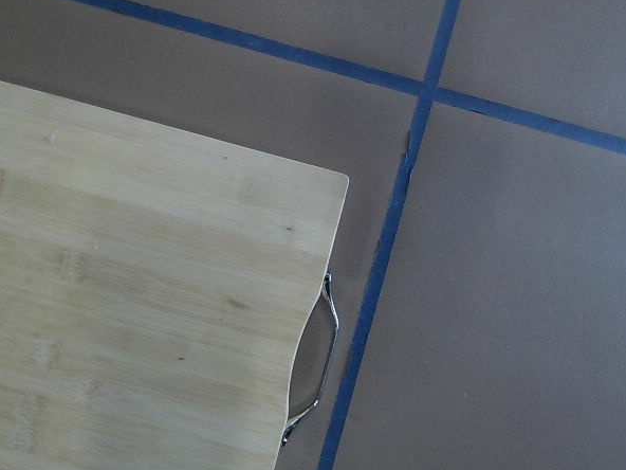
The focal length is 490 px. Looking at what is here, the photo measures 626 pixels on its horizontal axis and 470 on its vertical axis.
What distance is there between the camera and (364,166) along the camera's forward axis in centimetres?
33.0

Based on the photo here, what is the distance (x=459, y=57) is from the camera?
0.33 metres

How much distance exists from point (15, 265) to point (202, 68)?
0.17 metres

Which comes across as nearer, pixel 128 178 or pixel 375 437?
pixel 128 178

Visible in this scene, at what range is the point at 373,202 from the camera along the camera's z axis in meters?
0.33

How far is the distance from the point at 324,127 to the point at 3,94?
203 millimetres

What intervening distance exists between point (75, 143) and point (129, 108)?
0.136 feet

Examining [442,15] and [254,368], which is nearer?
[254,368]

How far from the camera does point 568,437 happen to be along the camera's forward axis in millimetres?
334

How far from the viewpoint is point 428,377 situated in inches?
13.06

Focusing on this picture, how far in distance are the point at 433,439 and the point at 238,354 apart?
146mm

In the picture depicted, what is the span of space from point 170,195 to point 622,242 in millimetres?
306

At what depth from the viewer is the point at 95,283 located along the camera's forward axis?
30.5 centimetres

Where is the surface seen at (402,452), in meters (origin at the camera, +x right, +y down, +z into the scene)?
(0.061, 0.148, 0.331)

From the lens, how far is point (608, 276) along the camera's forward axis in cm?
33.6

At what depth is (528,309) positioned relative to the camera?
334 millimetres

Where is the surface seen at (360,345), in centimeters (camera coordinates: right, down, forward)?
(3.2, 7.5, 32.9)

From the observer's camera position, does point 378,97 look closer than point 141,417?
No

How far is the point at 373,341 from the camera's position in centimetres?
33.1

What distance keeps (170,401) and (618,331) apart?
30.5 centimetres

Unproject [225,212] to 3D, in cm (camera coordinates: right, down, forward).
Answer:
(-5.5, -1.4, 31.0)
